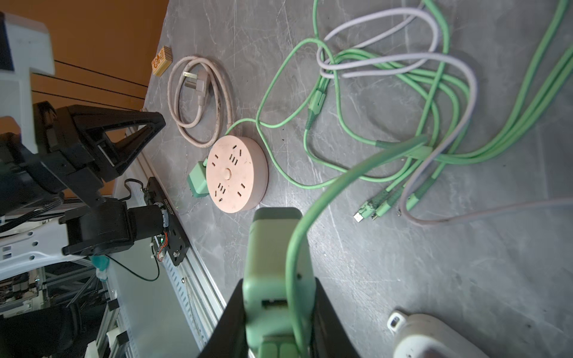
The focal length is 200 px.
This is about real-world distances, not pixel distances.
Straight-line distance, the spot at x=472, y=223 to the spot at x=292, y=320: seventeen centimetres.
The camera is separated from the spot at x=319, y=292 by seven centimetres.
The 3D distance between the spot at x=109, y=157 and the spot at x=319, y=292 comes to twenty-five centimetres.
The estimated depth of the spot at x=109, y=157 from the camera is twenty-two centimetres.
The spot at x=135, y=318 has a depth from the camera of fifty-eight centimetres.
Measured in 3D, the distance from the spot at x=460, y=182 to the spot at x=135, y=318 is eighty centimetres.
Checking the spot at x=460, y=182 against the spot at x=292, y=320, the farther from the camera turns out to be the spot at x=460, y=182.
